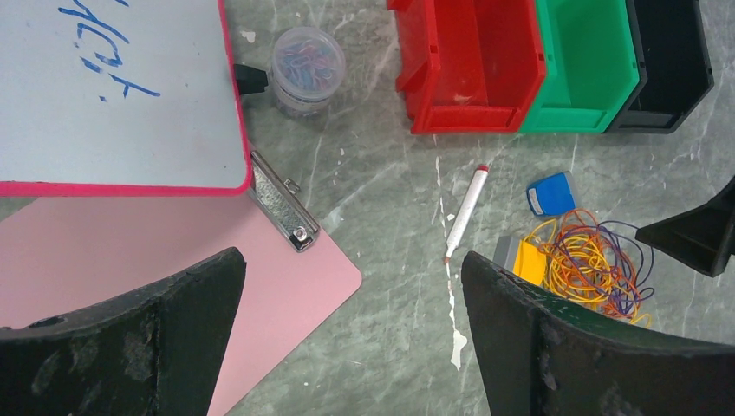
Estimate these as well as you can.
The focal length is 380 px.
- Where would you grab the green bin @ (590,81), its left or right side, to pull it out toward the nearest side edge of the image?
= right
- Taking leftward in the camera view as positive, is the sideways position of the marker @ (481,173) minus that of the gripper positive or negative?
= negative
